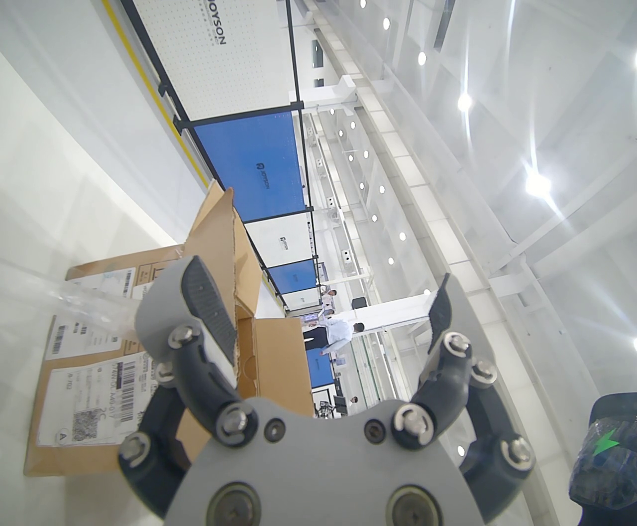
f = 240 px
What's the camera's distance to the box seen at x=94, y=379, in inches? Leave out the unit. 8.9
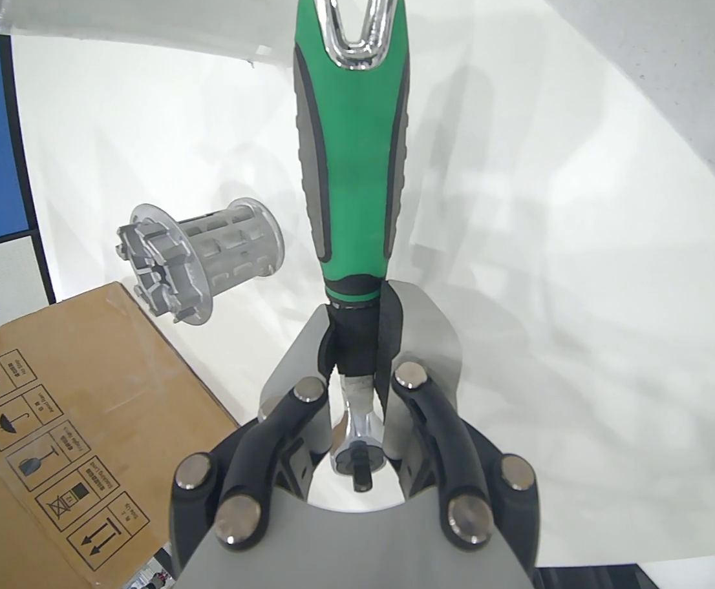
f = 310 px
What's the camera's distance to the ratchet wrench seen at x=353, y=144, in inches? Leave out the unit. 3.1
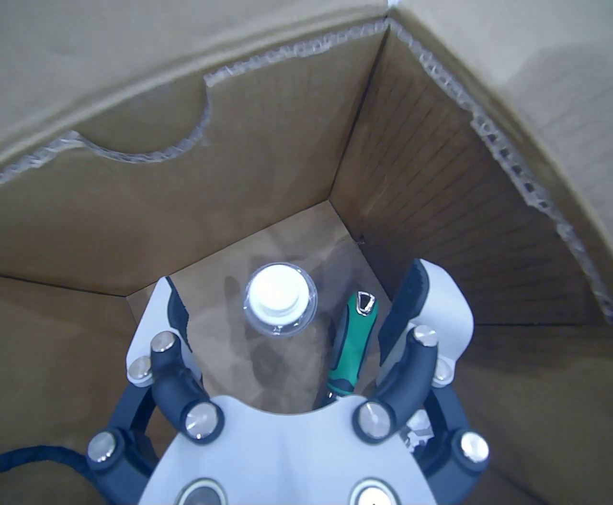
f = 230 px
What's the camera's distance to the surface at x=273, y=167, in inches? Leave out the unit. 5.6
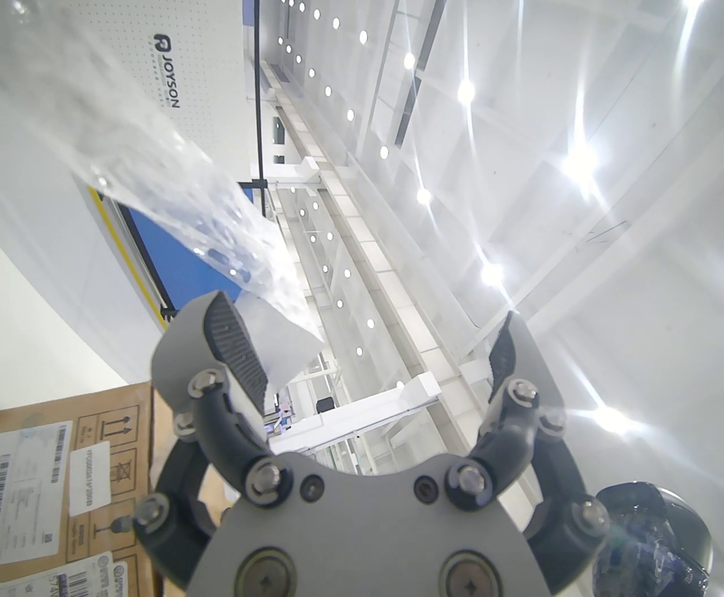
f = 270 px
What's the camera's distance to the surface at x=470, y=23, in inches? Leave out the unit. 160.7
